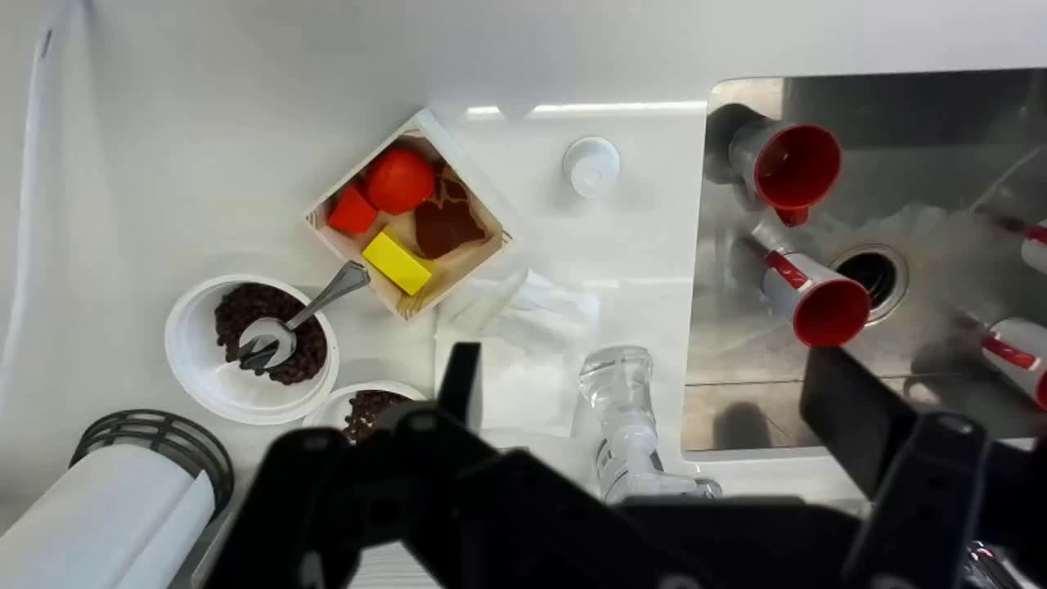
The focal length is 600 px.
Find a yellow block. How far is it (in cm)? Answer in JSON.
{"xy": [390, 258], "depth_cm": 54.9}
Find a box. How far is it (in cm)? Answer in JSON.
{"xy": [420, 132], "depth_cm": 47.8}
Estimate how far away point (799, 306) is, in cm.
71.4
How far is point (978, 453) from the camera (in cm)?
10.6
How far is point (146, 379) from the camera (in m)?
0.636
